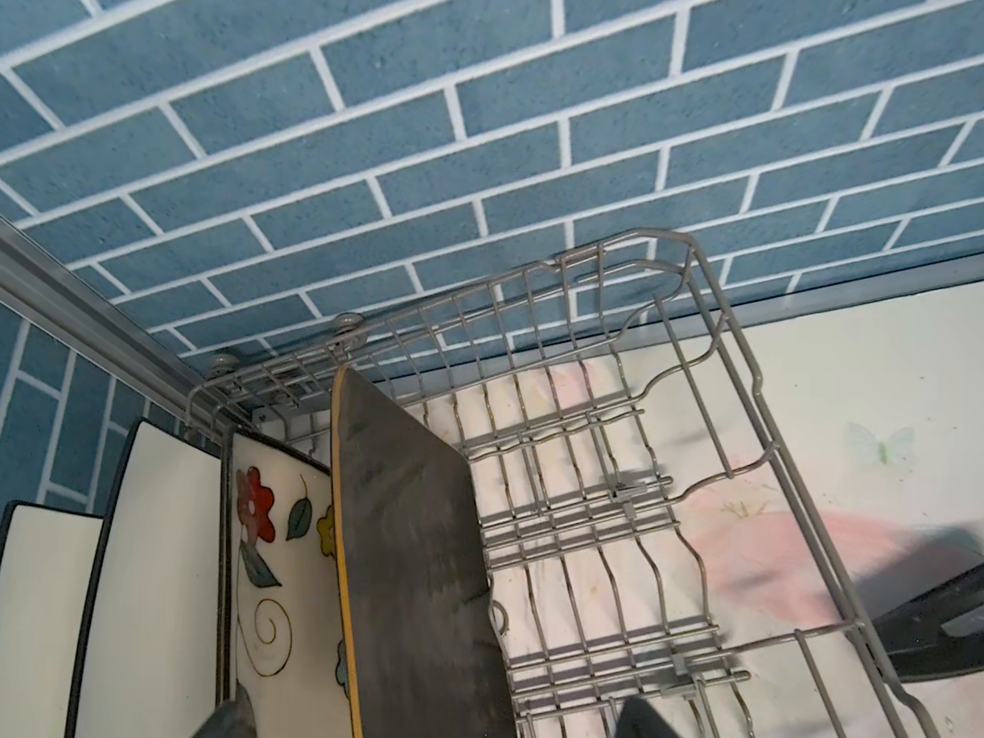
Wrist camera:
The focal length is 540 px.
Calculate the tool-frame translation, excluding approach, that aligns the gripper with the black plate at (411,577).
0.011 m to the left, then 0.132 m down.

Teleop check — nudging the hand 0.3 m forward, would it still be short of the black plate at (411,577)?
No.

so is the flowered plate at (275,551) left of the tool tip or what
Yes.

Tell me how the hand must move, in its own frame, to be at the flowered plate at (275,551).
0.088 m to the left, then 0.121 m down, then 0.174 m forward.

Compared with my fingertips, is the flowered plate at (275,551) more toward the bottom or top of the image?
Top.

